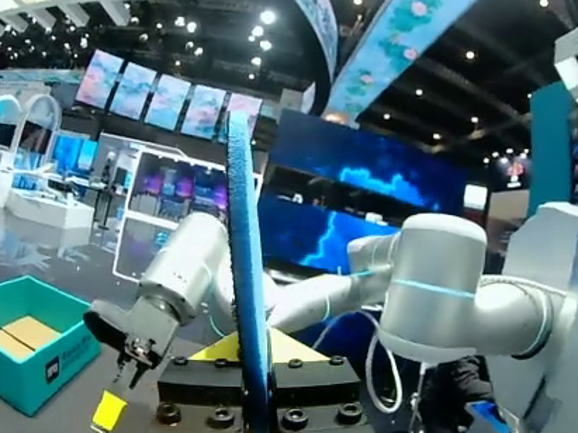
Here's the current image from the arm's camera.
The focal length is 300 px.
Distance from point (297, 49) to the insole near (249, 308), in meters?
6.17 meters

Compare the insole near (249, 308) with point (47, 173): which one is closer to the camera?
The insole near (249, 308)

Give me the depth of point (345, 87). Give it in meters.
5.76 meters

Checking: how far is point (495, 55) from my camera right now, in meters?
3.79 meters

Report the depth value at point (297, 49). Give it in meters.
5.27 meters

